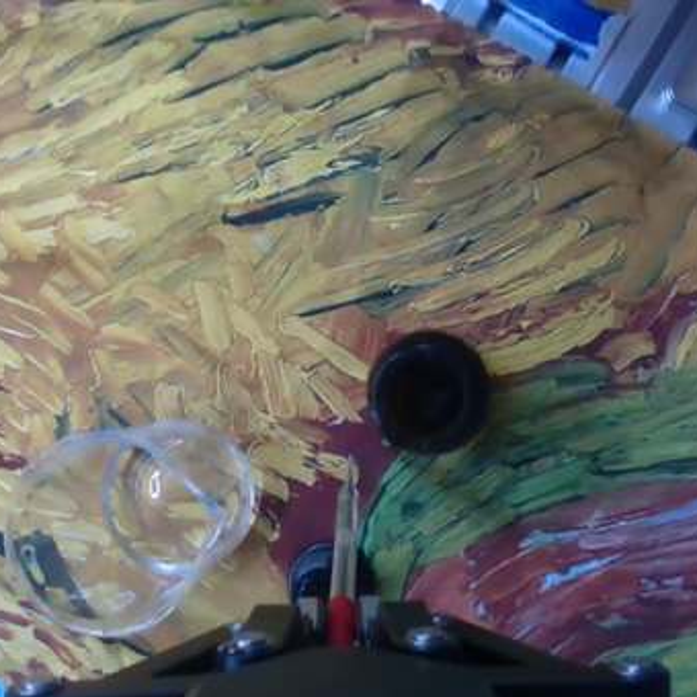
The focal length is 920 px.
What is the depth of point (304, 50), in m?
0.478
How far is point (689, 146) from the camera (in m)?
0.457
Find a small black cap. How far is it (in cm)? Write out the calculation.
Pixel: (427, 382)
Endpoints: (429, 333), (429, 454)
Size in pixels = 454 − 333 = 121 px
Physical size ≈ 5.1 cm
Depth = focal length × physical size ÷ size in pixels = 920 × 5.1 ÷ 121 = 38.8 cm
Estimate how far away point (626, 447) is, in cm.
46.2
